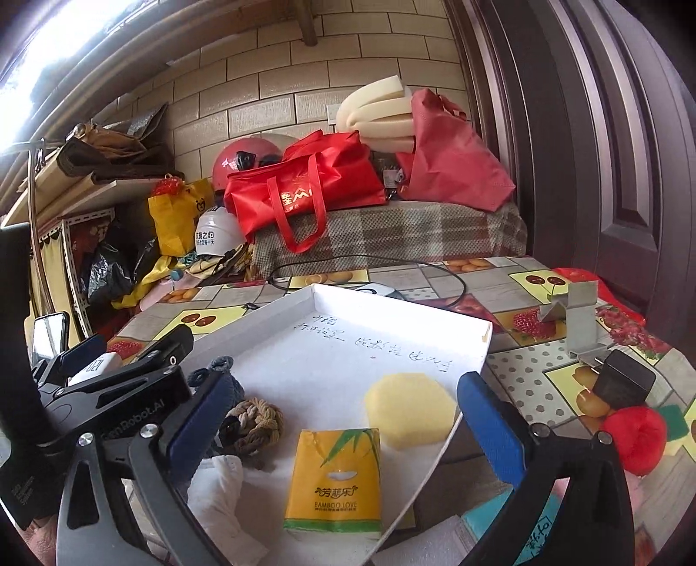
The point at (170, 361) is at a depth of 0.12 m.
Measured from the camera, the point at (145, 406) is 0.08 m away.
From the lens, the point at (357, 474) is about 0.13 m away.
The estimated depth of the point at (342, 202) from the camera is 0.63 m.
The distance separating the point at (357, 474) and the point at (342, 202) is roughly 0.60 m.
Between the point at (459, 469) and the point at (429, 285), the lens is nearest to the point at (459, 469).
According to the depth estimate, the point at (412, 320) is 0.29 m from the camera.
